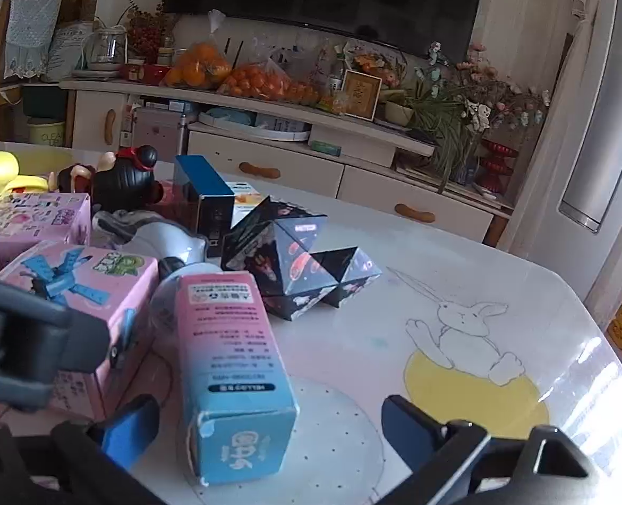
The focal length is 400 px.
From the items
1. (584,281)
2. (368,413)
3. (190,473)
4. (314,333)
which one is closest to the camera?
(190,473)

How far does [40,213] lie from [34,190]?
2.74 inches

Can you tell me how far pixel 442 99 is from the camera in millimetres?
1219

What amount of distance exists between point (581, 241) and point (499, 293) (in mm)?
975

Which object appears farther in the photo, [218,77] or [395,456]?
[218,77]

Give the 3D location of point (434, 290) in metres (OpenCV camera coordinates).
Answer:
(0.098, 0.028, 0.302)

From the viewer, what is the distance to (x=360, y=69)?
1266 millimetres

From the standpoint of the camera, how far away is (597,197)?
97.7 centimetres

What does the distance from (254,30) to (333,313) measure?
1.327 m

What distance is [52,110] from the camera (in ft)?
4.074

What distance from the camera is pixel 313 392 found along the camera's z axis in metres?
0.180

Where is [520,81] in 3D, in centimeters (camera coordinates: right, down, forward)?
(77.2, -64.8, 121.2)

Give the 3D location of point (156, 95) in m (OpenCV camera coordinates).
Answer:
(-0.473, -0.515, 1.122)

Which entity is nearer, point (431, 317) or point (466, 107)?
point (431, 317)

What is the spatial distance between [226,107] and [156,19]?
51.8 centimetres

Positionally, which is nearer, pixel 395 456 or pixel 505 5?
pixel 395 456

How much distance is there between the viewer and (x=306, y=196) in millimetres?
427

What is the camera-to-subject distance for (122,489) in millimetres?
55

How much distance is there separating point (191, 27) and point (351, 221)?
130.5 centimetres

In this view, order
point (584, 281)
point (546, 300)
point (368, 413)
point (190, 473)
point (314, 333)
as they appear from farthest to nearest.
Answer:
point (584, 281)
point (546, 300)
point (314, 333)
point (368, 413)
point (190, 473)

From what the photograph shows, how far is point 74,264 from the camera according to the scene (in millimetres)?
151

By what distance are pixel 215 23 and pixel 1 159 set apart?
1.184 metres

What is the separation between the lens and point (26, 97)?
1.216m
